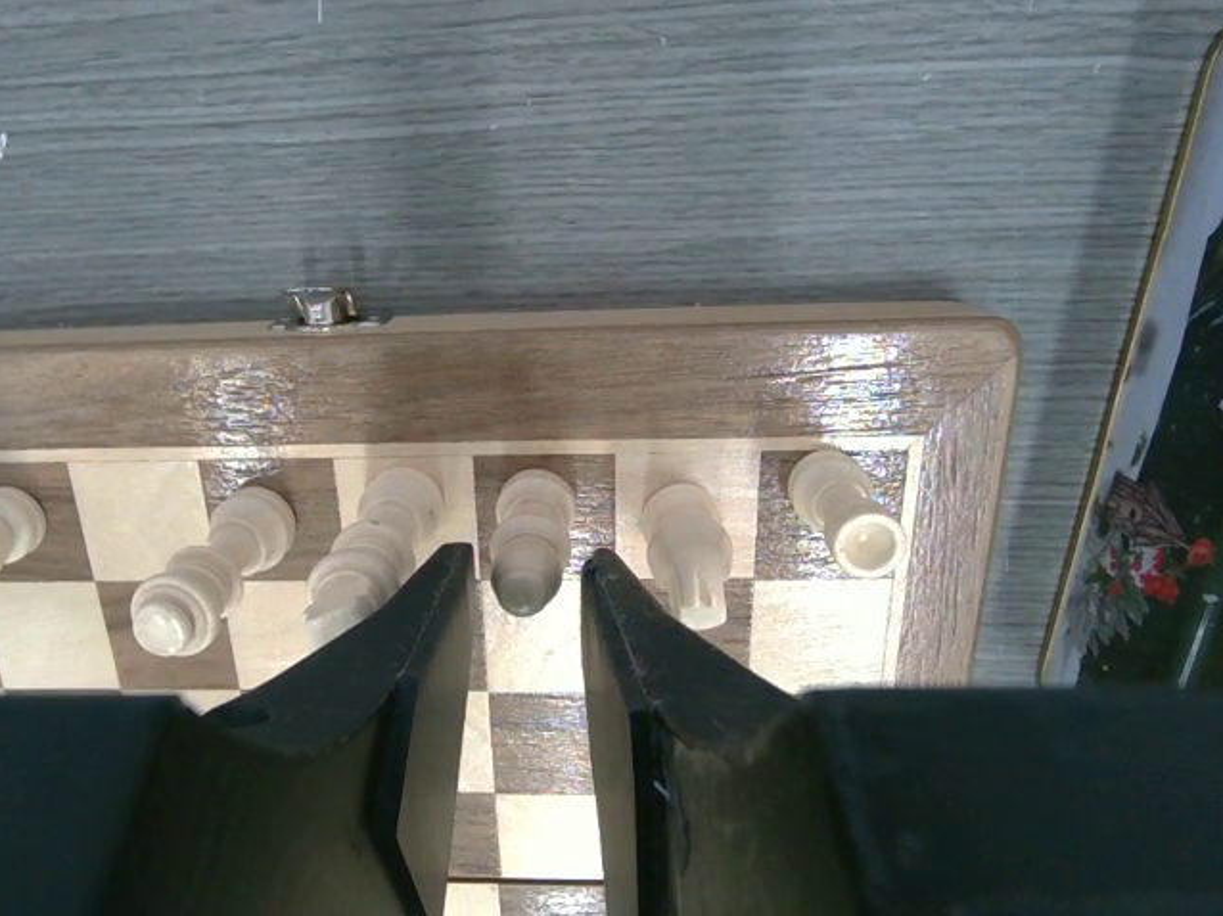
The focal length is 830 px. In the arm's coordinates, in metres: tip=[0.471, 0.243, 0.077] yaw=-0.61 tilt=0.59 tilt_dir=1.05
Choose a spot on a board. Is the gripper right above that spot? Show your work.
Board: at (821, 629)
Going straight down, the gripper lands at: (521, 566)
Gap right in the picture ≈ 0.064 m
Gap up in the picture ≈ -0.029 m
Picture right, in the arm's axes = (cos(yaw), sin(yaw)) = (cos(-0.61), sin(-0.61)) = (0.820, -0.573)
Picture up, in the arm's axes = (-sin(yaw), cos(yaw)) = (0.573, 0.820)
Move = gap right × picture right + gap up × picture up = 0.064 × (0.820, -0.573) + (-0.029) × (0.573, 0.820) = (0.036, -0.060) m
Target = tip + move = (0.471, 0.243) + (0.036, -0.060) = (0.507, 0.183) m
Distance to move = √(0.036² + (-0.060)²) = 0.070 m
Lined up (within 0.02 m)? 0.070 ≥ 0.02, so no
